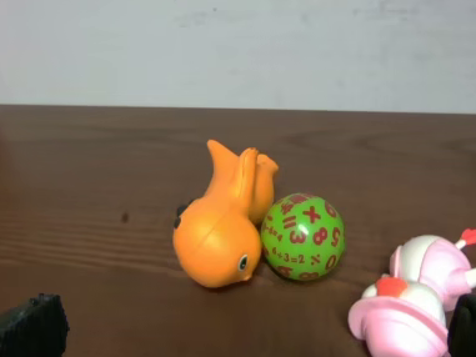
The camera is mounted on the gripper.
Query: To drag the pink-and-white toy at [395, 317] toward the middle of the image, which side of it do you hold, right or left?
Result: left
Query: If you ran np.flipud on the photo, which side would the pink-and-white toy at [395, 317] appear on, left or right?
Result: right
